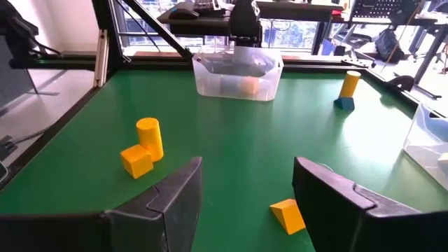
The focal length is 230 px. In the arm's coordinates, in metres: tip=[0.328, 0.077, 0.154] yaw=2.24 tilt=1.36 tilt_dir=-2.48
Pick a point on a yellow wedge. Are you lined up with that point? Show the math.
Yellow wedge: at (287, 215)
Spot straight below the gripper: below the picture
Gap right in the picture: about 0.060 m
Gap up in the picture: about 0.080 m
Picture right, in the arm's axes = (cos(yaw), sin(yaw)) = (cos(2.24), sin(2.24)) = (-0.620, 0.784)
Picture up, in the arm's axes = (-sin(yaw), cos(yaw)) = (-0.784, -0.620)
Move = gap right * picture right + gap up * picture up = 0.060 * (-0.620, 0.784) + 0.080 * (-0.784, -0.620) = (-0.100, -0.003) m
Target = tip + move = (0.328, 0.077) + (-0.100, -0.003) = (0.228, 0.074) m
Distance to move = sqrt((-0.100)^2 + (-0.003)^2) = 0.100 m
Lined up (within 0.02 m)? 0.100 >= 0.02, so no
